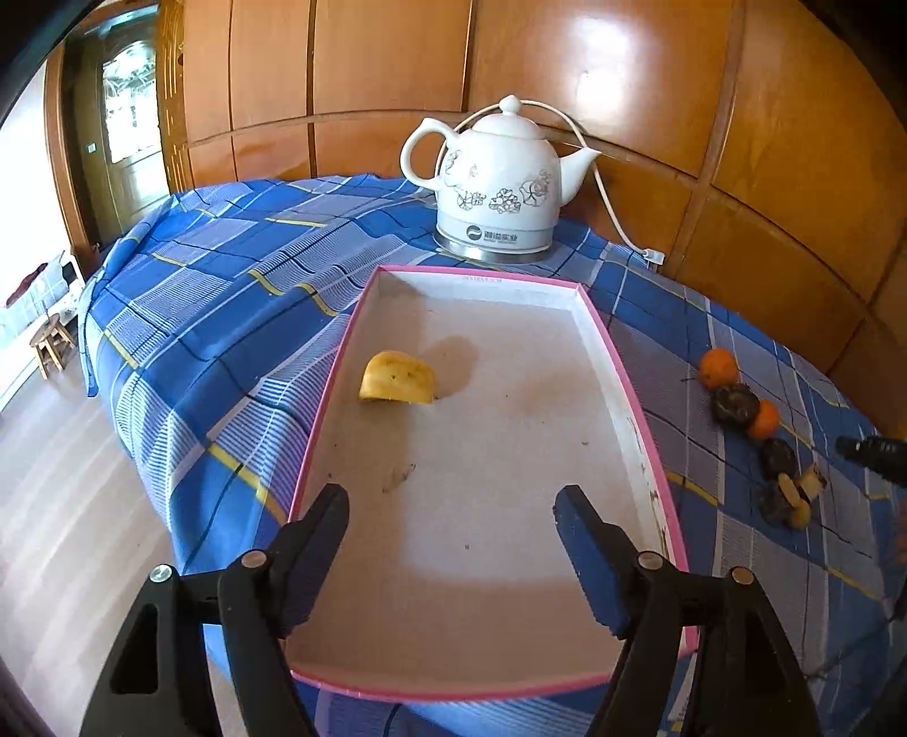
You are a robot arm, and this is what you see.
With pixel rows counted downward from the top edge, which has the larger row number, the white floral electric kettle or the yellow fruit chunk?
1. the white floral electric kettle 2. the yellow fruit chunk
2
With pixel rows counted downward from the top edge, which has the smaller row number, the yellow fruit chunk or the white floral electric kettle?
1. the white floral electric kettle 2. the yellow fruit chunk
1
